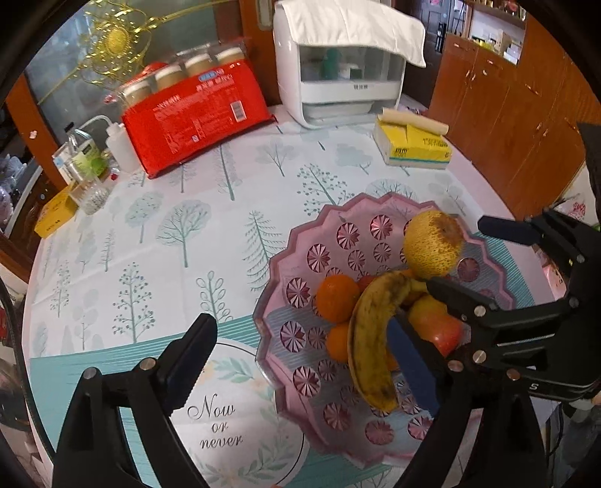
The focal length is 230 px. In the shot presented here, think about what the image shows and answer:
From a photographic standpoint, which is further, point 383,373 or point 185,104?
point 185,104

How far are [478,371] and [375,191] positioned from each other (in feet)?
1.023

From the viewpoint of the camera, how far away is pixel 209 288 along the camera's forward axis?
0.889 ft

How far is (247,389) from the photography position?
0.211 metres

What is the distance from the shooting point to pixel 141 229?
0.324m

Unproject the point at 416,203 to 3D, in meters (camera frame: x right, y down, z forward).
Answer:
(0.137, -0.059, 0.242)

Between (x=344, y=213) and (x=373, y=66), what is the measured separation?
1.186 feet

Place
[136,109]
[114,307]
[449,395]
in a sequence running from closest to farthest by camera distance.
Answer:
[449,395] → [114,307] → [136,109]

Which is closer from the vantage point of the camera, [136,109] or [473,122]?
[136,109]

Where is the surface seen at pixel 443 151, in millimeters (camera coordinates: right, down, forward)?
(266, -190, 332)

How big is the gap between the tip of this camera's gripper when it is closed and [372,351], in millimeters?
77

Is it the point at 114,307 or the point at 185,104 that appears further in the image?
the point at 185,104

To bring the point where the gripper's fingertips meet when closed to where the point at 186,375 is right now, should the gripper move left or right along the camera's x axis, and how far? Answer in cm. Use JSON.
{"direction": "left", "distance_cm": 4.6}

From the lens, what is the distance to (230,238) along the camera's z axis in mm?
306

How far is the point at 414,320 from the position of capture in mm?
192

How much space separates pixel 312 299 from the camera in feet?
0.747

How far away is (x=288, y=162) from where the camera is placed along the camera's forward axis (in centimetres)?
38.1

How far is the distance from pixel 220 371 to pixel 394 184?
368 mm

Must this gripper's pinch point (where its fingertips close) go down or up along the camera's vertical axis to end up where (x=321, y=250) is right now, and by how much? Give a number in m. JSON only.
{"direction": "up", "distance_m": 0.039}

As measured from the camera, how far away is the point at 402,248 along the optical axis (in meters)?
0.258

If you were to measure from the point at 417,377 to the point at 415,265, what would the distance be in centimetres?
14.8

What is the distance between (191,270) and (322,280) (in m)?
0.173

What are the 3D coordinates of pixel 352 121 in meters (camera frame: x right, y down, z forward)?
(0.118, -0.293, 0.440)

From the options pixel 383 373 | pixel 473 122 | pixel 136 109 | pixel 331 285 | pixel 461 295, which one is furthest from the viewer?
pixel 473 122

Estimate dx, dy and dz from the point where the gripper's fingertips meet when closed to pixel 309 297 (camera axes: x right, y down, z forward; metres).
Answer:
(0.011, 0.008, 0.095)

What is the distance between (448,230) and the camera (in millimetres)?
186

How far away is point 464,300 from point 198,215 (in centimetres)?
34.7
